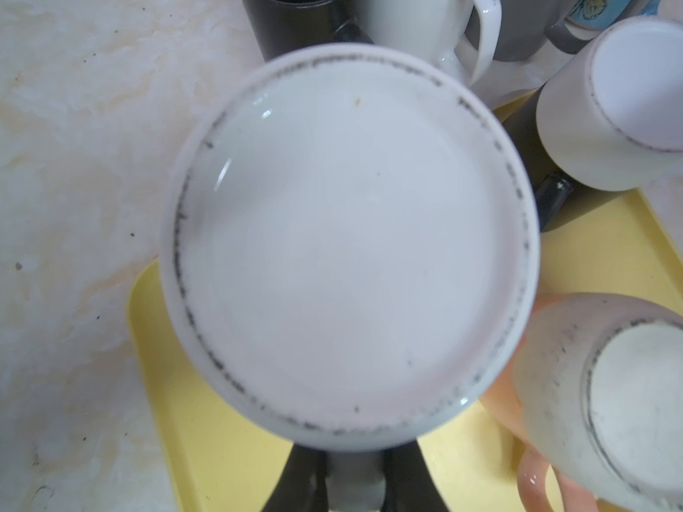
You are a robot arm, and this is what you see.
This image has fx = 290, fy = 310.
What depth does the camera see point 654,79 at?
12.6 centimeters
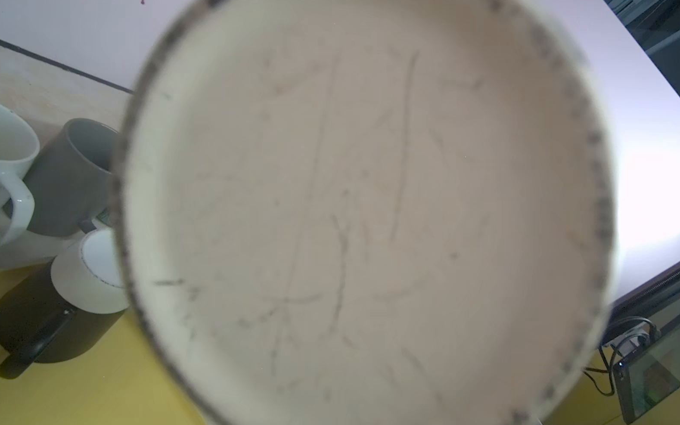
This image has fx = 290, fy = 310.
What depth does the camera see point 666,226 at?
56.4 centimeters
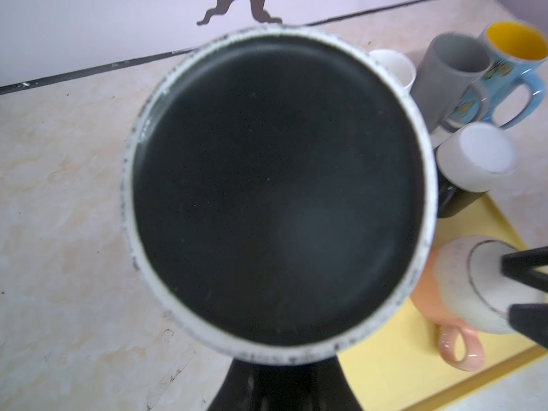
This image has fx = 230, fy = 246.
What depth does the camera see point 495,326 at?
20.6 centimeters
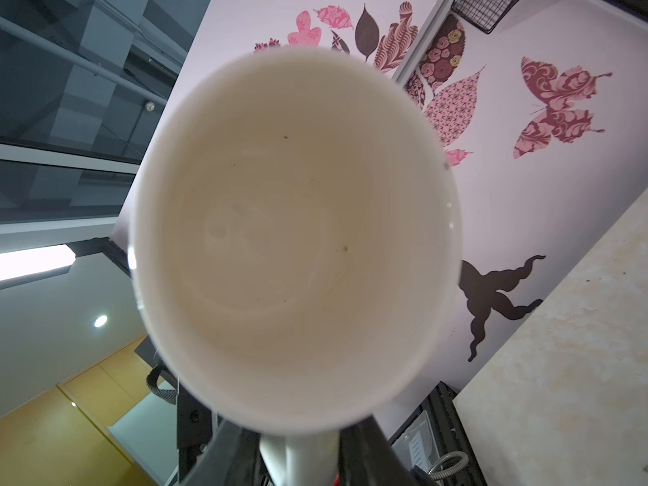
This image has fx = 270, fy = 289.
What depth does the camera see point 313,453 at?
7.3 centimeters
